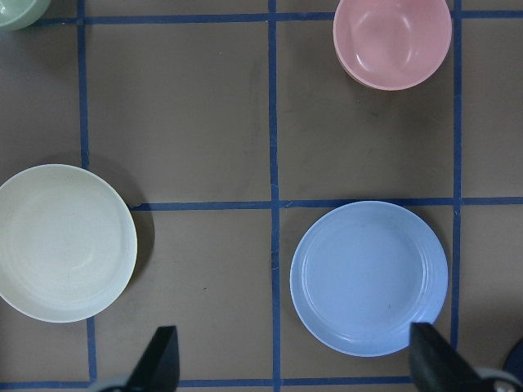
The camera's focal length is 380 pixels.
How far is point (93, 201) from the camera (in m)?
0.485
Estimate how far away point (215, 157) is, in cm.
49.3
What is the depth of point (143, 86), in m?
0.488
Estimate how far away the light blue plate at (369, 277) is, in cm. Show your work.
True size ≈ 20.3 cm
Opposite edges: (309, 331), (427, 224)
Apparent size = √((427 − 309)² + (331 − 224)²) = 159 px
Depth = focal length × true size / apparent size = 380 × 20.3 / 159 = 48.5 cm
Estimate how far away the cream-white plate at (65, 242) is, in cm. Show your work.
True size ≈ 20.0 cm
Opposite edges: (68, 165), (68, 322)
Apparent size = 322 − 165 = 157 px
Depth = focal length × true size / apparent size = 380 × 20.0 / 157 = 48.4 cm
